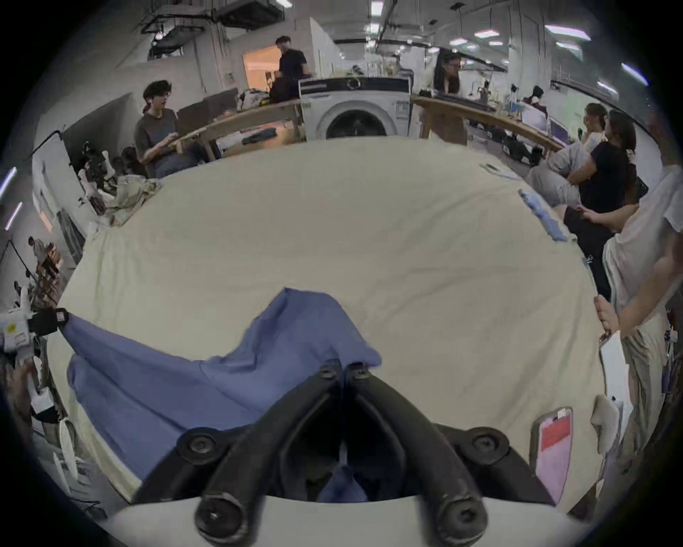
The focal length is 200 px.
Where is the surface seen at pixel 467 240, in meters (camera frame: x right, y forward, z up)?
(0.209, 0.290, 0.056)

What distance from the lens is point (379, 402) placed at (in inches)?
2.72

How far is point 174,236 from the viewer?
360 millimetres

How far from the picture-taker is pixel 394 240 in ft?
0.971

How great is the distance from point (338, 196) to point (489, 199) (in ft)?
1.164

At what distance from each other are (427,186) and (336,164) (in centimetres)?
24.8

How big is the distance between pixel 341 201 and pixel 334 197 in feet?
0.064

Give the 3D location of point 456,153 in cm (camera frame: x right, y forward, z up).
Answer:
(41.2, 56.6, 43.0)

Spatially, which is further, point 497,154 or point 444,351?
point 497,154

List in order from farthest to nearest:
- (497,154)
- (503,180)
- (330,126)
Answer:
(497,154), (330,126), (503,180)

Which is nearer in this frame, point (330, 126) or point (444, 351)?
point (444, 351)

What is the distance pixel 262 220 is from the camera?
0.350 metres

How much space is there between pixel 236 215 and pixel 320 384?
1.310ft

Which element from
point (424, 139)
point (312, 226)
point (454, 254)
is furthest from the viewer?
point (424, 139)

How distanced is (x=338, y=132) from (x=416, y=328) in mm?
1170

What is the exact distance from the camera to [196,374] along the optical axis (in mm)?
157

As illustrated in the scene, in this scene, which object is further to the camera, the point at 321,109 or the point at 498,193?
the point at 321,109

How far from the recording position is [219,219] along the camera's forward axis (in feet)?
1.229

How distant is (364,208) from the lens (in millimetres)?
351

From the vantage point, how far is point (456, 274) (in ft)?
0.825

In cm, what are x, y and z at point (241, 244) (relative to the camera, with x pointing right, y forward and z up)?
(-16.9, 31.5, 5.0)

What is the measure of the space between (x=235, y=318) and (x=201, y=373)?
8.5 cm

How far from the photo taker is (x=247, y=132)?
145.5 centimetres
